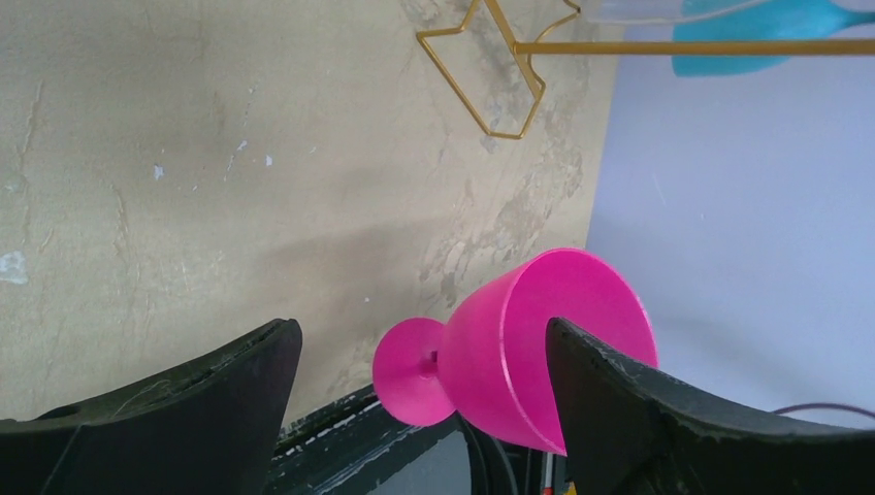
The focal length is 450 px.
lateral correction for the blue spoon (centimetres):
right 27.6
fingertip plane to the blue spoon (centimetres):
29.2
